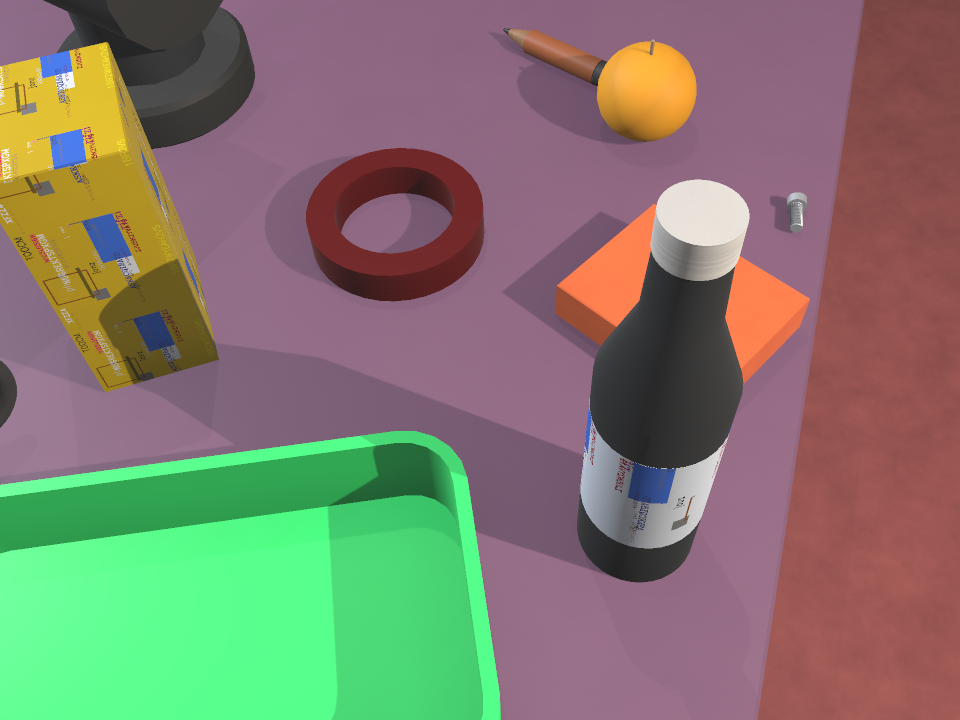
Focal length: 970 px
**Question:** how far away is the box located at x=98, y=218 from the camera in this shot
Measure in mm.
**Answer:** 466

**Question:** Depth of the spot at pixel x=29, y=218 from the viewer in mm?
**Answer:** 452

**Question:** checking depth order, the spot at pixel x=528, y=695 or the bottle located at x=664, y=391 nearer the camera?
**Answer:** bottle located at x=664, y=391

**Question:** Say the depth of the marker located at x=558, y=54. Measure in mm.
**Answer:** 709

**Question:** Which of these two is further from the camera: the spot at pixel x=429, y=652, the spot at pixel x=731, y=300?
**Answer:** spot at pixel x=731, y=300

**Question:** What distance separates the bottle located at x=664, y=391 from the box located at x=98, y=218 in mm?
**Answer:** 285

